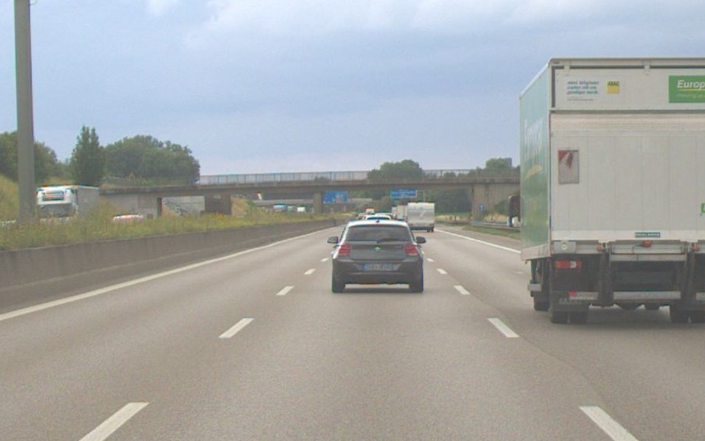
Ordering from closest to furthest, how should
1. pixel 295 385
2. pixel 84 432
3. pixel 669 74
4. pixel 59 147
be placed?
pixel 84 432
pixel 295 385
pixel 669 74
pixel 59 147

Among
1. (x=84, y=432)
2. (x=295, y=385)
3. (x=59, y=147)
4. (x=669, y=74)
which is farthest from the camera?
(x=59, y=147)

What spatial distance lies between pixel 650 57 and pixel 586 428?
15.6m

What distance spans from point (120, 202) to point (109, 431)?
53637 mm

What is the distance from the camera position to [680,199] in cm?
3362

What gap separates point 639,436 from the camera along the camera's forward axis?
18118mm

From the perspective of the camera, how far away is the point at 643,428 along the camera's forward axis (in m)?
18.6

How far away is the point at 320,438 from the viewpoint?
1780 cm

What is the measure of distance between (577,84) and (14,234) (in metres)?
15.3

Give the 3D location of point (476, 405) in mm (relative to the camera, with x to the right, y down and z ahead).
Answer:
(966, 1422, 20950)

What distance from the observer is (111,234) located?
60.5 metres

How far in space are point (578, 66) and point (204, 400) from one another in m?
13.4

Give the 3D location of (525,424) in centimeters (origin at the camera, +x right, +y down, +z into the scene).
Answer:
(122, 143, 1906)

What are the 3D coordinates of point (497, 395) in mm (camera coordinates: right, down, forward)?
(1178, 1414, 21960)

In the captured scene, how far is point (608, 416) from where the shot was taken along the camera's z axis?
65.2 ft

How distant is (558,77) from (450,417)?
18903mm

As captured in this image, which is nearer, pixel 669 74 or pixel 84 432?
pixel 84 432

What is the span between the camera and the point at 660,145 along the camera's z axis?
110 feet

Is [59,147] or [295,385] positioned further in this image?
[59,147]

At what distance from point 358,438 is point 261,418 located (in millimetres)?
1795

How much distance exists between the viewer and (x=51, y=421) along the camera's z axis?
19.3 meters

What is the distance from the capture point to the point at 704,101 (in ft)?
110
